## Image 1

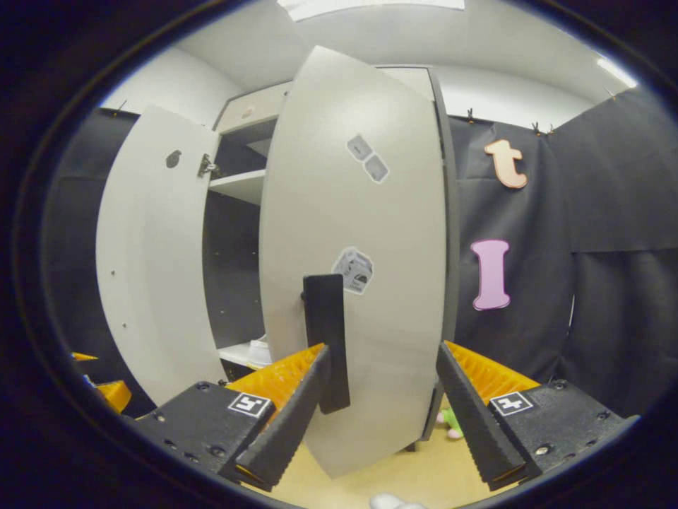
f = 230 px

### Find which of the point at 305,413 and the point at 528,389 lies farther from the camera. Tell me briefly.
The farther one is the point at 305,413.

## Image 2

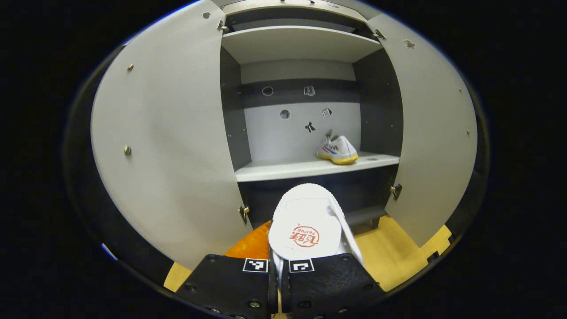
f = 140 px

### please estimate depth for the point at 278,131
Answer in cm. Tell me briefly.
Its depth is about 47.6 cm.

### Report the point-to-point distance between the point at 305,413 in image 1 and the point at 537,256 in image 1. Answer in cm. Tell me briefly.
~101.3 cm

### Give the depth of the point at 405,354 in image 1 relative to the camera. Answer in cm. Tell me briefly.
That's 29.2 cm.

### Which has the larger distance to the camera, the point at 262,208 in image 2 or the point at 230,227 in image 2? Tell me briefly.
The more distant is the point at 262,208 in image 2.

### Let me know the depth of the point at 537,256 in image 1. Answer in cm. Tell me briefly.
I'd say 66.6 cm.

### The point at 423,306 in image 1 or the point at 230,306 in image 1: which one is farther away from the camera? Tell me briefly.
The more distant is the point at 230,306 in image 1.

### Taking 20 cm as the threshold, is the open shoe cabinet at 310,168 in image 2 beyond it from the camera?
Yes.

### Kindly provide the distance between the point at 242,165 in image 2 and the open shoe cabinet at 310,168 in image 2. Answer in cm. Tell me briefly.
Around 18.8 cm.

